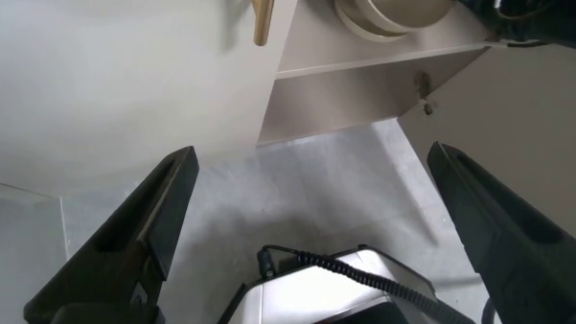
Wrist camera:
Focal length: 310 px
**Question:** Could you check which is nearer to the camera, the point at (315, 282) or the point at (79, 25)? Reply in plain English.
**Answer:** The point at (79, 25) is closer to the camera.

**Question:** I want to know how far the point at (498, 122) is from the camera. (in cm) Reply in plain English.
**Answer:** The point at (498, 122) sits about 54.2 cm away.

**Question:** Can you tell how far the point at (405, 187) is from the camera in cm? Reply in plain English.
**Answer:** The depth is 87.0 cm.

